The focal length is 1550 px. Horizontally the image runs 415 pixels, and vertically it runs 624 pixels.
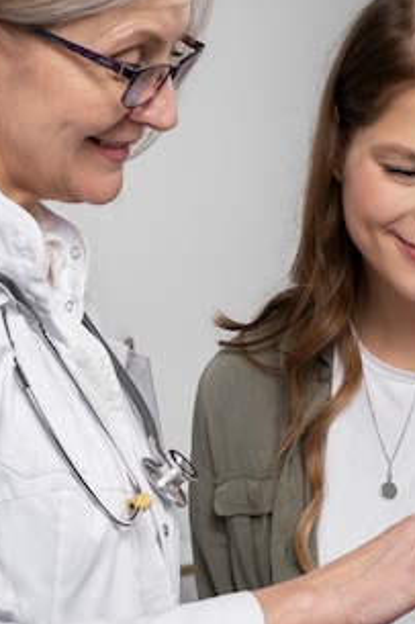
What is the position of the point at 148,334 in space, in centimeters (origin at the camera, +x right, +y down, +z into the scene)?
(-14, 5, 359)

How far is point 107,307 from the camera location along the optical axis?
3.53 metres

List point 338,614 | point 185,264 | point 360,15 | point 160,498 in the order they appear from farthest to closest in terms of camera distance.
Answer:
point 185,264, point 360,15, point 160,498, point 338,614

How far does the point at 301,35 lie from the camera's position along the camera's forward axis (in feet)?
12.7

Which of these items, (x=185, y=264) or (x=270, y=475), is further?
(x=185, y=264)

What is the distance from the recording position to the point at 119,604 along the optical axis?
1.18 metres

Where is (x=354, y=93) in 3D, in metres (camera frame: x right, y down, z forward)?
(0.15, -0.22, 1.60)

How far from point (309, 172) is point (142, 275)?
1.91 metres

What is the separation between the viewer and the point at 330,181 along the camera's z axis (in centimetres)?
168

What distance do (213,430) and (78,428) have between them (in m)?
0.50

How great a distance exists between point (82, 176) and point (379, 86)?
42 centimetres

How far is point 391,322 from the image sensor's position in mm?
1664

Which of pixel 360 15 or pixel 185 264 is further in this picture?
pixel 185 264

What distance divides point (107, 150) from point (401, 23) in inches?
17.4

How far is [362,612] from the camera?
108cm

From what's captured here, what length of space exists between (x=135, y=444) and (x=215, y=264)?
2.38 m

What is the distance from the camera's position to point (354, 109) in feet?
5.25

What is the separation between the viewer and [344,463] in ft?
5.36

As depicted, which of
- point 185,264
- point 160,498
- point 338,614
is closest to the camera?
point 338,614

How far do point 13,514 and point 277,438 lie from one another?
0.59m

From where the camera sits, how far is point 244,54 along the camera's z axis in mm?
3755

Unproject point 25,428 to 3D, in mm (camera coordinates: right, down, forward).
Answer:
(-134, 86, 1144)

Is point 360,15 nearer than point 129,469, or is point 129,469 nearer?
point 129,469
